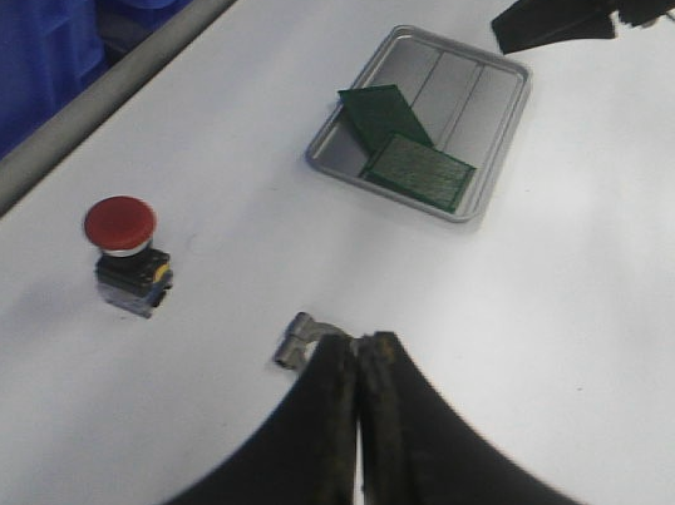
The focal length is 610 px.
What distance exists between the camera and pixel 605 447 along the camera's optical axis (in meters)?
0.377

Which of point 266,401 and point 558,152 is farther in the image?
point 558,152

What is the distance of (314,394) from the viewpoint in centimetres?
9.7

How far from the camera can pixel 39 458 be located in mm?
344

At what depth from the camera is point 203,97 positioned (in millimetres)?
541

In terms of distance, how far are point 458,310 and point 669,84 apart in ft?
1.277

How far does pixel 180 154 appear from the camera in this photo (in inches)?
19.47

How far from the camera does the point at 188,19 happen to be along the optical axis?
0.570 meters

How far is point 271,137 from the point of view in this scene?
0.519 meters

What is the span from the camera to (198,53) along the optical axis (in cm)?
57.7

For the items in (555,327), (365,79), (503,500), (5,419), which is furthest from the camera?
(365,79)

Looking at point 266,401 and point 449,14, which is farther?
point 449,14

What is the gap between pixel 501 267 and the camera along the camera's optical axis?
457 millimetres

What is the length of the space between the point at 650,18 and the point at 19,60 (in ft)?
1.270

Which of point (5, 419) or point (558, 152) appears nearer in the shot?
point (5, 419)

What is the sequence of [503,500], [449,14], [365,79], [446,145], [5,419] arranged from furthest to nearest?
[449,14], [365,79], [446,145], [5,419], [503,500]

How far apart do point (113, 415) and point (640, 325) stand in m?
0.354

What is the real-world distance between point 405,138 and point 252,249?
17.6 cm

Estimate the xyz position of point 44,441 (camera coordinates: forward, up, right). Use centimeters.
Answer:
(35.0, -10.4, -16.1)

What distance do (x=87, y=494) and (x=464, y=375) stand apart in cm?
22.9

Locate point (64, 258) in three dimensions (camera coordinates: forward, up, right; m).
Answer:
(0.422, -0.004, -0.183)

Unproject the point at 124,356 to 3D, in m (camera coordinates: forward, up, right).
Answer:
(0.384, -0.063, -0.130)

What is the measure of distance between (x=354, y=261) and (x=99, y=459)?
204mm
